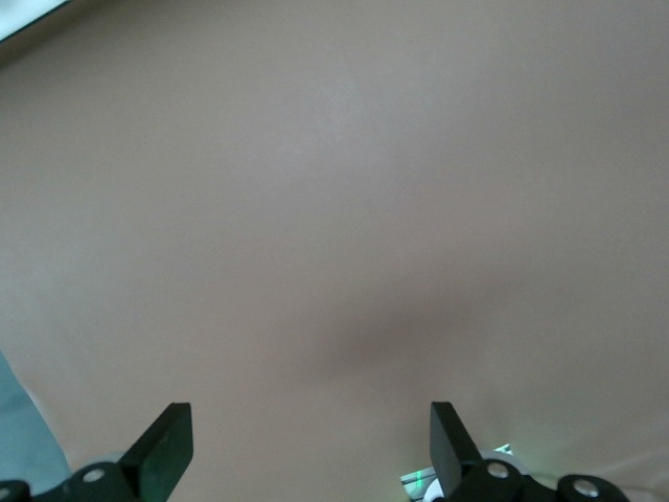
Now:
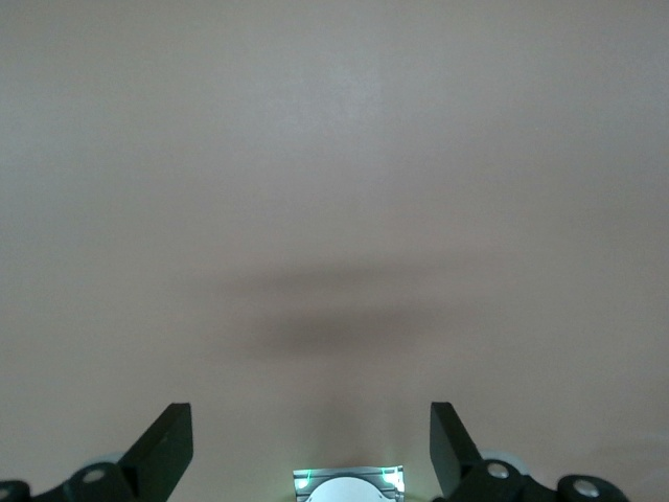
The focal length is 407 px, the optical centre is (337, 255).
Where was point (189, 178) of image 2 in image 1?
[216, 227]
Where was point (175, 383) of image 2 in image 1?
[262, 419]
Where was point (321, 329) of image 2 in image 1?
[380, 330]
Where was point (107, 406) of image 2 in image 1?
[210, 457]
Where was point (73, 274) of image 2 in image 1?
[147, 345]
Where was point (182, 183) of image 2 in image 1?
[211, 234]
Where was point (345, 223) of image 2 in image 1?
[369, 220]
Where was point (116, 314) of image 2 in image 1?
[193, 370]
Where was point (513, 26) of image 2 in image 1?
out of view
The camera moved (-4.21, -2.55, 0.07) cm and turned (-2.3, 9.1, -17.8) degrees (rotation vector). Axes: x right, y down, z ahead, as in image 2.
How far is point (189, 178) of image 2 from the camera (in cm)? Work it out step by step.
Match in image 1: (216, 227)
Lens distortion: small
Corrected for the turn = (216, 227) rotated by (2.3, -9.1, 17.8) degrees = (160, 160)
Parallax in x = 160 - 189 = -29 px
Pixels from centre = 160 - 337 = -177 px
Depth = (focal length * move right - pixels from centre * move ahead) / parallax = (407 * (-4.21) - (-177) * 0.07) / (-29) = (-1713.47 - (-12.39)) / (-29) = -1701.08 / (-29) = 58.7 cm
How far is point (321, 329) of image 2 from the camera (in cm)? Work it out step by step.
Match in image 1: (380, 330)
Lens distortion: small
Corrected for the turn = (380, 330) rotated by (2.3, -9.1, 17.8) degrees = (294, 313)
Parallax in x = 294 - 321 = -27 px
Pixels from centre = 294 - 337 = -43 px
Depth = (focal length * move right - pixels from centre * move ahead) / parallax = (407 * (-4.21) - (-43) * 0.07) / (-27) = (-1713.47 - (-3.01)) / (-27) = -1710.46 / (-27) = 63.4 cm
